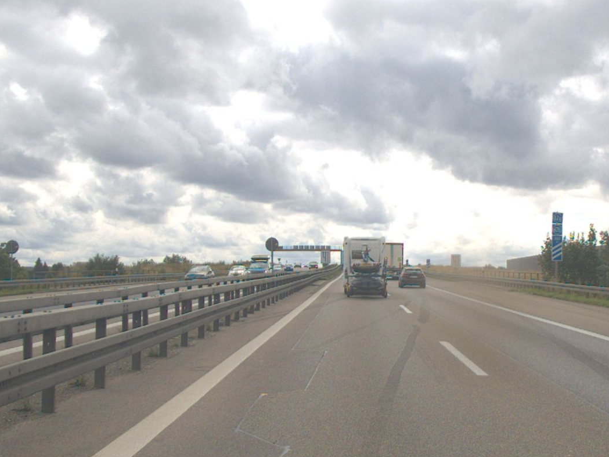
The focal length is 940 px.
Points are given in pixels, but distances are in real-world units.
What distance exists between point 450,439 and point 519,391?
3425mm

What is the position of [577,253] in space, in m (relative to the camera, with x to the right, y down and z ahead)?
(19.05, 1.63, 64.42)

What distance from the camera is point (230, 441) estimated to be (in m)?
8.12

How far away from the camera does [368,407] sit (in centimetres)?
997

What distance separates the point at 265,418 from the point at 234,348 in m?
8.12

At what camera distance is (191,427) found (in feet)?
29.1

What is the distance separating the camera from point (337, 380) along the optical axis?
1237cm

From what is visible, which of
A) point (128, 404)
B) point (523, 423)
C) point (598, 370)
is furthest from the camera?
point (598, 370)

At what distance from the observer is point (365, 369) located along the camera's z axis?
45.4 feet

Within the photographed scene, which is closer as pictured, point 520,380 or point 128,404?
point 128,404

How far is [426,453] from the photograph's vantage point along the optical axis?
24.7 feet

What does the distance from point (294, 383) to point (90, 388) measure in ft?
8.27

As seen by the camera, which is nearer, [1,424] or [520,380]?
[1,424]

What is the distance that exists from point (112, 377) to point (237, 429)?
4.72 meters

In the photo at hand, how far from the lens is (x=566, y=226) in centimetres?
5701

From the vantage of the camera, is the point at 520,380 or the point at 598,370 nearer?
the point at 520,380

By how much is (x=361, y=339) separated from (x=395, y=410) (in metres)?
9.40

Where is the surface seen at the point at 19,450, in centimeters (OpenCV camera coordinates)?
(-231, 172, 771)

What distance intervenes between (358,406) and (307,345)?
7.93m

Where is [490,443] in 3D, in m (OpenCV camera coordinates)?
(1.60, 1.77, 7.95)

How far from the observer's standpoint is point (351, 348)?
1738cm

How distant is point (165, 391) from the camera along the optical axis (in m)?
11.5

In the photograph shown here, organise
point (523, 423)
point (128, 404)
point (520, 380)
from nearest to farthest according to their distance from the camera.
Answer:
point (523, 423) → point (128, 404) → point (520, 380)
